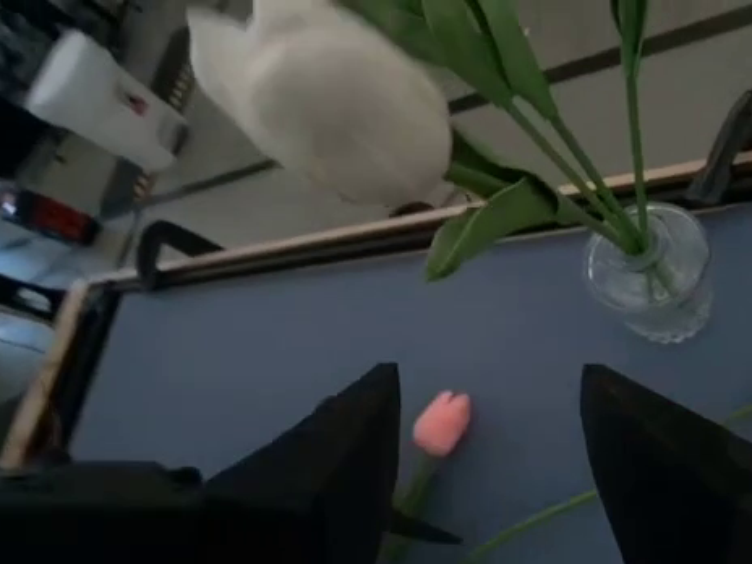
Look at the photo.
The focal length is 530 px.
Once the picture is rotated 180 degrees, which would have the larger top-origin y pixel value, the stem at [490, 545] or the pink tulip at [443, 422]?
the pink tulip
Using a heat-style depth colormap where near is light and far is dark, would the green leaf at [525, 78] or the stem at [490, 545] be the darker patch? Answer the stem at [490, 545] or the green leaf at [525, 78].
the stem
